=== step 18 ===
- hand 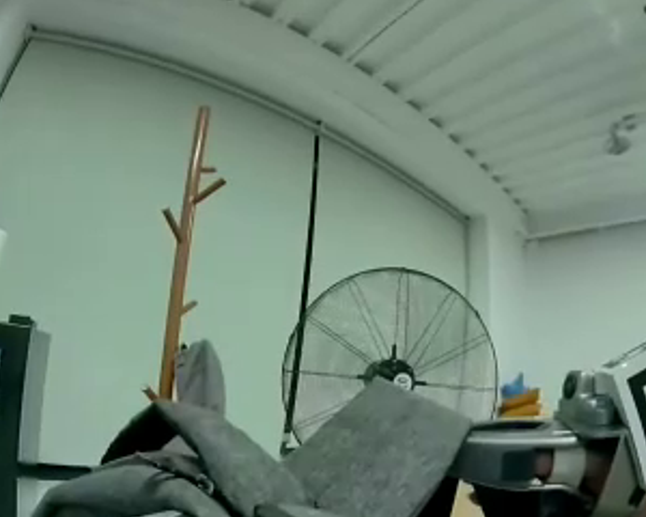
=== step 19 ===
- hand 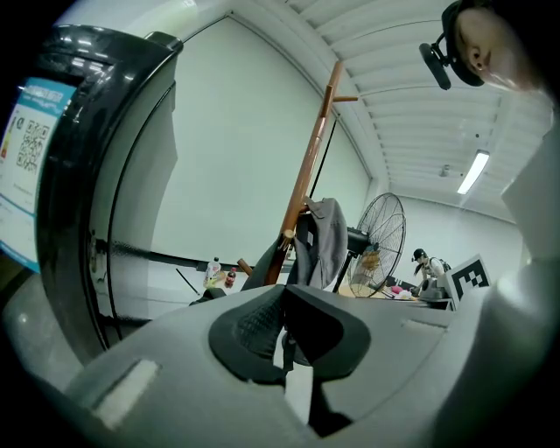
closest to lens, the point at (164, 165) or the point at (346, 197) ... The point at (164, 165)
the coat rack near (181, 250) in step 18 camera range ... 0.71 m
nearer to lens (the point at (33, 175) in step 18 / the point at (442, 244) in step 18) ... The point at (33, 175) in step 18
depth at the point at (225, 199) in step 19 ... 0.89 m
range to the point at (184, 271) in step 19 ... 0.77 m
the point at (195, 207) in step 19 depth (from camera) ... 0.77 m
